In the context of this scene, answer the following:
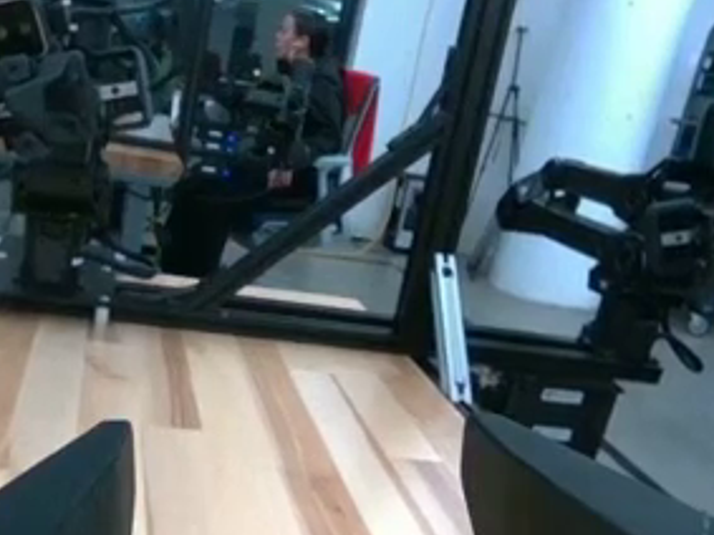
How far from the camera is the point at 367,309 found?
849 millimetres

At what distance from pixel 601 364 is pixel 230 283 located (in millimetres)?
361

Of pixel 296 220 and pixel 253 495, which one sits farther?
pixel 296 220

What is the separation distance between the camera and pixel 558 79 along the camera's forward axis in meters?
4.06

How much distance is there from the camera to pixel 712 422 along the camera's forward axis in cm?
306.9

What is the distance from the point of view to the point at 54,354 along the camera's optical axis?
0.63 metres

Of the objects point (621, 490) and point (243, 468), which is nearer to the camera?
point (621, 490)

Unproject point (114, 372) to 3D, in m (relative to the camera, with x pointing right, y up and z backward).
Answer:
(-0.193, -0.083, -0.627)

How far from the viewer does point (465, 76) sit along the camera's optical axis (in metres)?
0.75

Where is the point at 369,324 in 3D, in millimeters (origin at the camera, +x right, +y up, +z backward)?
(9, -58, -829)

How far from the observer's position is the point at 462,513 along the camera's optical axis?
1.771 feet

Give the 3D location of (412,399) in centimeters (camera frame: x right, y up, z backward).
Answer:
(4.5, -11.4, -71.3)

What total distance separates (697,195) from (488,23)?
0.813 feet

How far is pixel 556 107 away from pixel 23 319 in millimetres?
3676

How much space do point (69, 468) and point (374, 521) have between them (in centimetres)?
44.1

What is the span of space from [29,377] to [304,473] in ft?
0.72

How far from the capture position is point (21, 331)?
66.5 cm

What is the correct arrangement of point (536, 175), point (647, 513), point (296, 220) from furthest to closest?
point (536, 175) > point (296, 220) > point (647, 513)

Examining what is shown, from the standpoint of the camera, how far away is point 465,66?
753mm

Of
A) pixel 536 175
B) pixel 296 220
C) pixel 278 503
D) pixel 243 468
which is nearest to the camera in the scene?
pixel 278 503

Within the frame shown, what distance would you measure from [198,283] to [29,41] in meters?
0.29

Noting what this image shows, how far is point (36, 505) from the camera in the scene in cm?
7.3
